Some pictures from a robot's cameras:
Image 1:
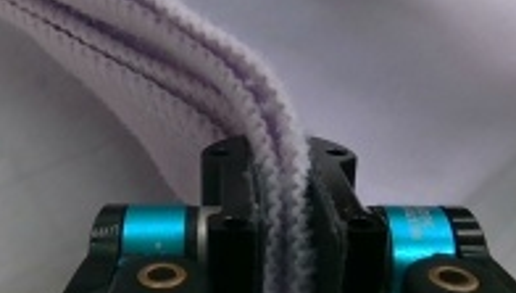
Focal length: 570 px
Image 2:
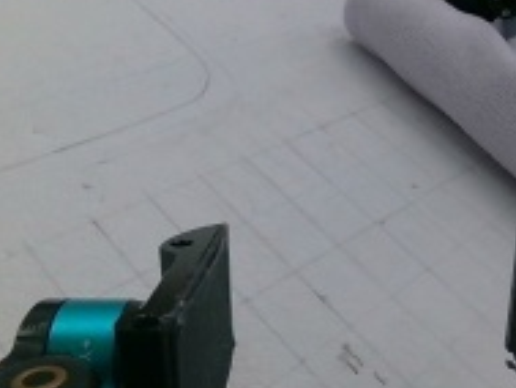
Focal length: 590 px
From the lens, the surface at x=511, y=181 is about 9 inches away.
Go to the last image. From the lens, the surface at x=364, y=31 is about 11 inches away.
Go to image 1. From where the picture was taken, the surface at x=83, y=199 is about 6 inches away.
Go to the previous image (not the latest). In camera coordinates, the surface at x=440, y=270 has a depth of 3 inches.
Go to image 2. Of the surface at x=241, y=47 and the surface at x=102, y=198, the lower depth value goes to the surface at x=102, y=198.
